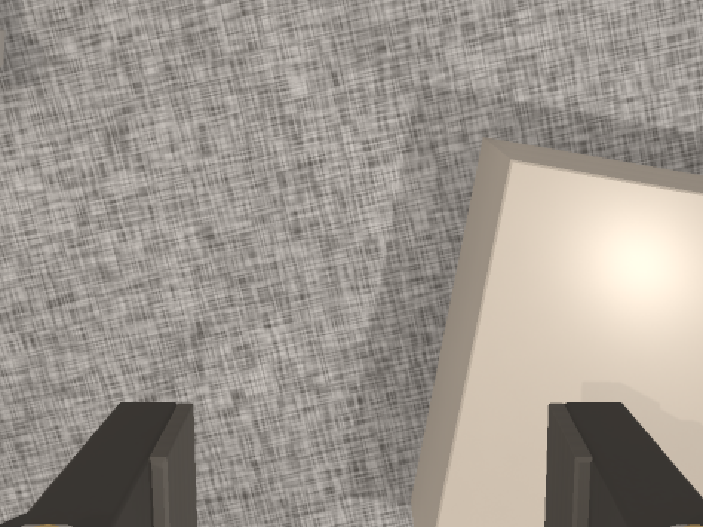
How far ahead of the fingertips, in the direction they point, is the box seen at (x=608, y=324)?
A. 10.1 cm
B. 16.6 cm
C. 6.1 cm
B. 16.6 cm

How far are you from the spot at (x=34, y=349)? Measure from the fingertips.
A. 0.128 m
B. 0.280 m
B. 0.280 m

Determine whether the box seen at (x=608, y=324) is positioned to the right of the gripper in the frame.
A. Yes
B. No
A. Yes

